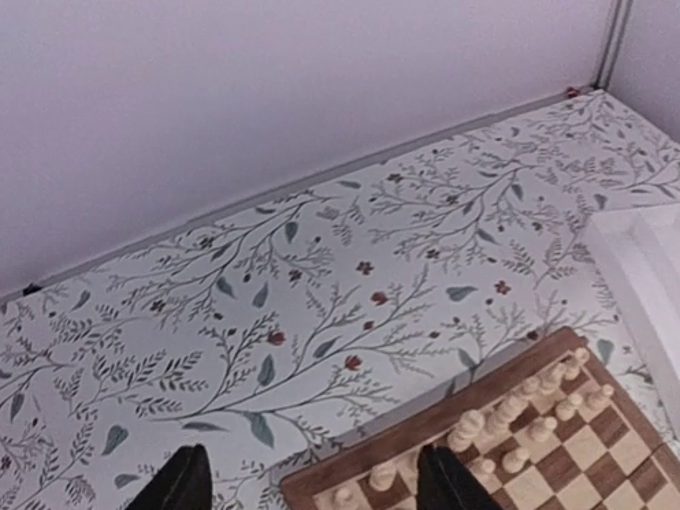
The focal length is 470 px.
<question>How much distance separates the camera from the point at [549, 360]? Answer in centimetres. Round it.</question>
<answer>37cm</answer>
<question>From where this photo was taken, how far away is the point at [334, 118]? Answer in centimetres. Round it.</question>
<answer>54cm</answer>
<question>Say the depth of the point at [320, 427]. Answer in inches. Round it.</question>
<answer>14in</answer>
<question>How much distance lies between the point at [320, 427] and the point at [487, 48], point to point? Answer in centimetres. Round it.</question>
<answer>53cm</answer>
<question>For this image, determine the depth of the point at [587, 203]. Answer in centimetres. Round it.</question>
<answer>54cm</answer>
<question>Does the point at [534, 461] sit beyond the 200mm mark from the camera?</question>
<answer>yes</answer>
